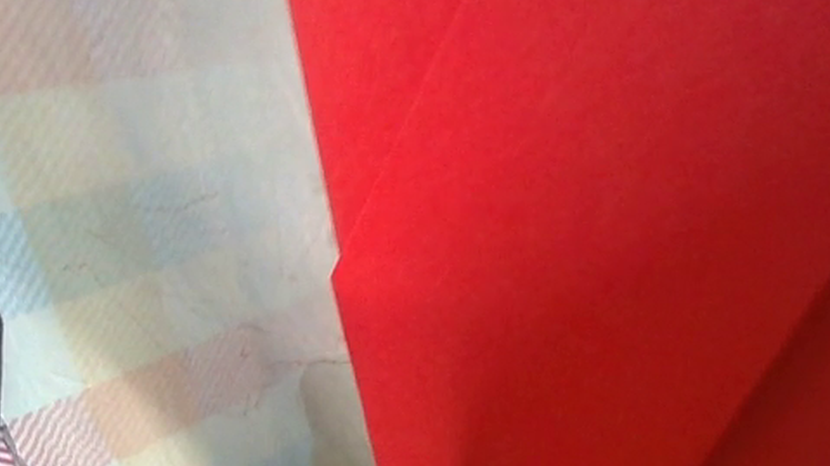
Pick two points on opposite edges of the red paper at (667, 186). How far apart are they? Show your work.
Physical size ≈ 4.0 cm
Endpoints: (445, 38), (820, 288)
Apparent size = √((820 - 445)² + (288 - 38)²) = 451 px
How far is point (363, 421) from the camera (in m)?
0.11
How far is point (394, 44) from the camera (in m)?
0.07
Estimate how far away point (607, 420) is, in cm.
6.9
